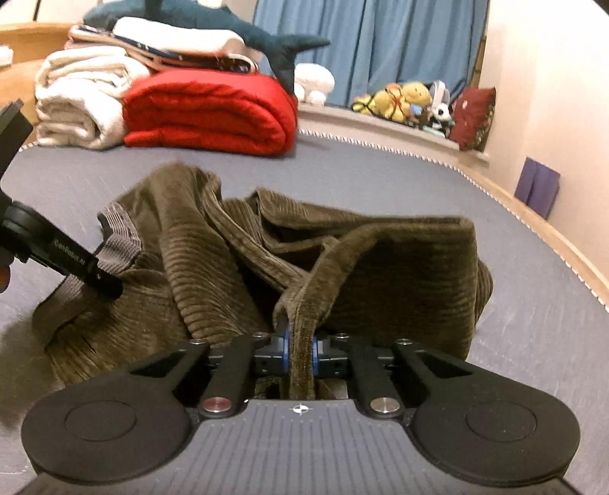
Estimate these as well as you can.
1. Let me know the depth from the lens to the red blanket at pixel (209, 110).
The depth is 756 mm.
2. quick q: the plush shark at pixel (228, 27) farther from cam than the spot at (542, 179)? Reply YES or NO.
NO
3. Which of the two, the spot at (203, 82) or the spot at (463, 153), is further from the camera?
It would be the spot at (463, 153).
